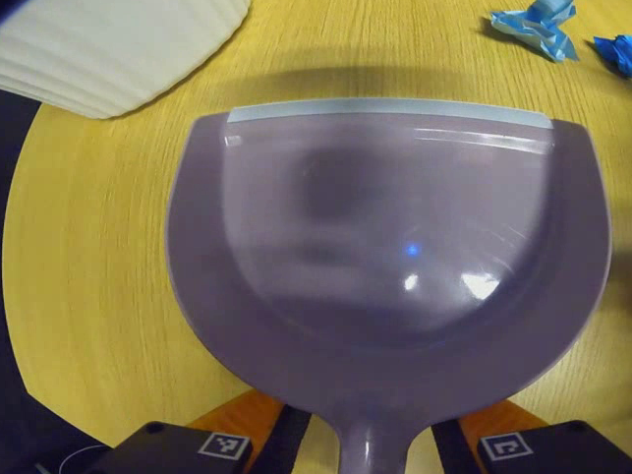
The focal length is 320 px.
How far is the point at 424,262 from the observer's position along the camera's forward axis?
0.135 meters

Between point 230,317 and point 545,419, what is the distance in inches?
7.32

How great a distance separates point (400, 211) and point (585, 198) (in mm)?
89

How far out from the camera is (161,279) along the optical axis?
17.0 centimetres

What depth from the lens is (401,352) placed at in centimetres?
12.5

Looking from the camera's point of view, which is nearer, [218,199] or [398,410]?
[398,410]

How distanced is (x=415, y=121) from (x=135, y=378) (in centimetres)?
24.6

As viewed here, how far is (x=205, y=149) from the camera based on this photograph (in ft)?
0.518

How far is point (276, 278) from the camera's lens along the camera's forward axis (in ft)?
0.488

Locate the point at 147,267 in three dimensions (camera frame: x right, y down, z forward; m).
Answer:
(-0.104, 0.019, 0.173)

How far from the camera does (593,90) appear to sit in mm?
128

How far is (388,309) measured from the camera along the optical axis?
135 millimetres

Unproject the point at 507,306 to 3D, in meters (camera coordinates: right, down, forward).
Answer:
(0.084, 0.034, 0.117)

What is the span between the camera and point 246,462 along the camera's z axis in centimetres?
6.4

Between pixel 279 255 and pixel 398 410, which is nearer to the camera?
pixel 398 410

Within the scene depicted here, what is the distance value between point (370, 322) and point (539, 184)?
11.3 centimetres

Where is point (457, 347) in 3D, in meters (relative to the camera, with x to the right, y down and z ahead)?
(0.059, 0.053, 0.116)

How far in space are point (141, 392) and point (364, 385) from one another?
0.544ft

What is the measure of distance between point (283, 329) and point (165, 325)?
8.2cm

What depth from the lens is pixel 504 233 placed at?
5.02 inches
